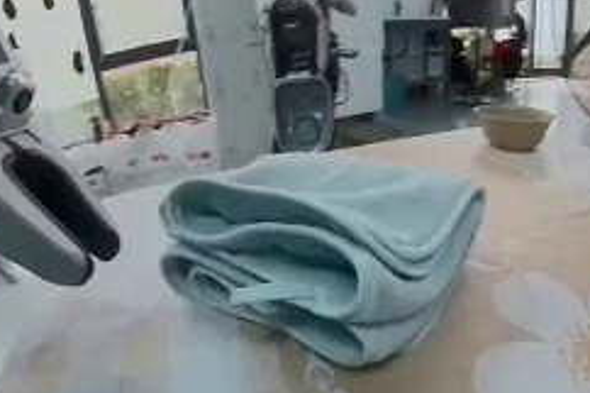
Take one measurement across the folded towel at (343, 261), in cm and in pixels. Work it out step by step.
True span ~ 16.6 cm
Edge pixels: (165, 233), (456, 280)
Apparent span = sqrt((456 - 165)**2 + (280 - 233)**2) = 295 px
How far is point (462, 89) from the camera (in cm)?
353.1
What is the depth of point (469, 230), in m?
0.20
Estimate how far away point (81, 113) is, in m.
2.80
